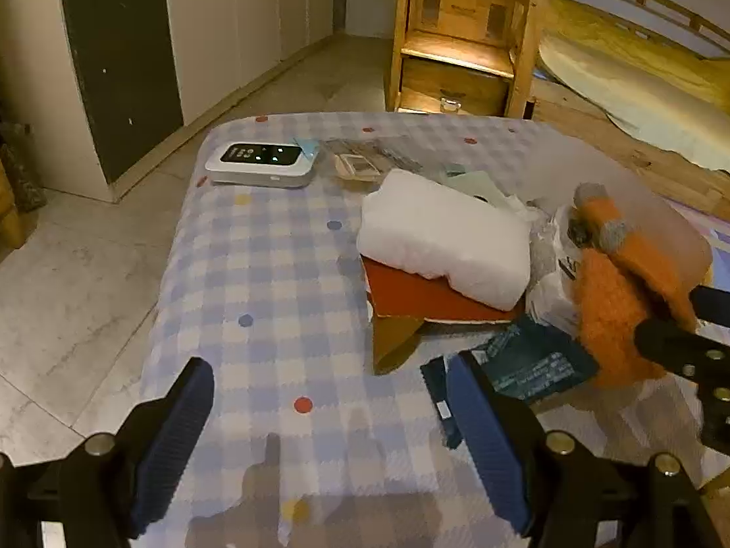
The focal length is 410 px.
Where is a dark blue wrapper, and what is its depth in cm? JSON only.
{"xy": [528, 357], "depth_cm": 17.6}
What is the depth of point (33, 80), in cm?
80.2
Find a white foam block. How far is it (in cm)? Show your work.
Location: (443, 240)
Endpoints: (362, 204), (529, 270)
Size in the image = sqrt((529 - 362)**2 + (270 - 204)**2) = 180 px
Real size ~ 10.5 cm
Depth = focal length * real size / size in the image = 410 * 10.5 / 180 = 23.9 cm
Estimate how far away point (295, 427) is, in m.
0.191
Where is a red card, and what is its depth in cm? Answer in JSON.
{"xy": [416, 293], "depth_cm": 22.7}
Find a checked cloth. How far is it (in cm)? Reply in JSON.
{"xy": [252, 279], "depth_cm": 26.4}
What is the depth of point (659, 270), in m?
0.155
